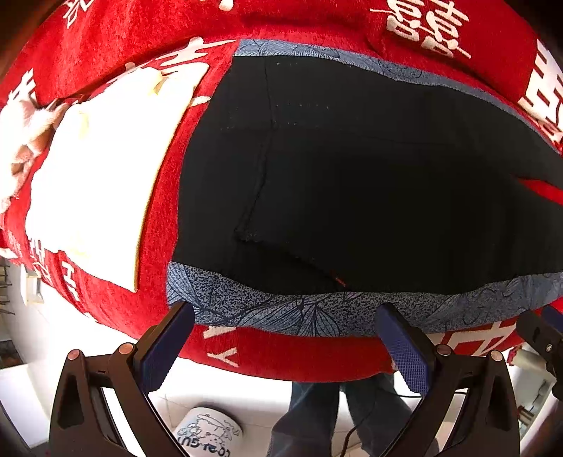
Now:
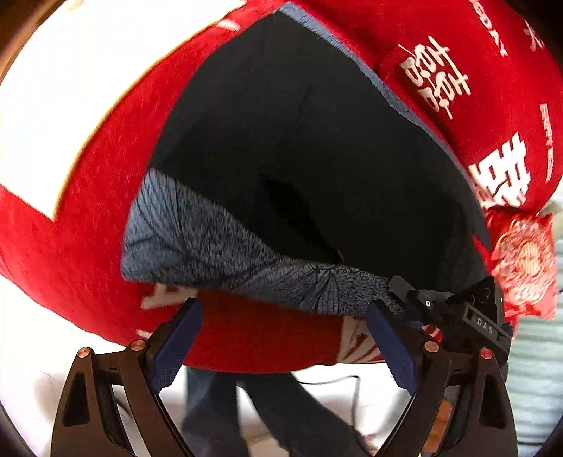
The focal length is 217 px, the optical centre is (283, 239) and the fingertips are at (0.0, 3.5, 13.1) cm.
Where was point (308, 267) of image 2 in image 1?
[291, 305]
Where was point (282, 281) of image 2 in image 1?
[267, 318]
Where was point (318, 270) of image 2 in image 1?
[302, 306]
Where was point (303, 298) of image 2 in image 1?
[300, 327]
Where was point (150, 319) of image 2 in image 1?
[211, 344]
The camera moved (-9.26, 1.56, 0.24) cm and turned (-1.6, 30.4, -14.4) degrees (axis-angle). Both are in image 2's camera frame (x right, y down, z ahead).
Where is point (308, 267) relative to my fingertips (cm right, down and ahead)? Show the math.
Match in image 1: (291, 305)
Lens distortion: small
With the camera's turn undone = (291, 305) rotated by (1.6, -30.4, 14.4) degrees = (148, 292)
Disparity in x = 148 - 308 = -160 px
Pixels from centre = 148 - 283 = -135 px
Depth = (focal length * move right - pixels from centre * move ahead) / disparity = (217 * (-9.26) - (-135) * 0.24) / (-160) = (-2009.42 - (-32.4)) / (-160) = -1977.02 / (-160) = 12.4 cm
Right of the camera = (x - centre x) * depth / focal length = (308 - 283) * 12.4 / 217 = 1.4 cm
Down from the camera = (y - centre y) * depth / focal length = (267 - 239) * 12.4 / 217 = 1.6 cm
Offset = (right, down, depth) - fingertips = (1.4, 1.6, 12.4) - (0.0, 3.5, 13.1) = (1.4, -1.9, -0.7) cm
Would the fingertips close on that exact spot? no
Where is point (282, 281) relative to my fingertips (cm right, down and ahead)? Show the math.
Match in image 1: (267, 318)
Lens distortion: small
With the camera's turn undone = (267, 318) rotated by (1.6, -30.4, 14.4) degrees = (110, 304)
Disparity in x = 110 - 282 = -172 px
Pixels from centre = 110 - 283 = -173 px
Depth = (focal length * move right - pixels from centre * move ahead) / disparity = (217 * (-9.26) - (-173) * 0.24) / (-172) = (-2009.42 - (-41.52)) / (-172) = -1967.9 / (-172) = 11.4 cm
Right of the camera = (x - centre x) * depth / focal length = (282 - 283) * 11.4 / 217 = -0.1 cm
Down from the camera = (y - centre y) * depth / focal length = (281 - 239) * 11.4 / 217 = 2.2 cm
Offset = (right, down, depth) - fingertips = (-0.1, 2.2, 11.4) - (0.0, 3.5, 13.1) = (-0.1, -1.3, -1.7) cm
Would the fingertips close on that exact spot? maybe
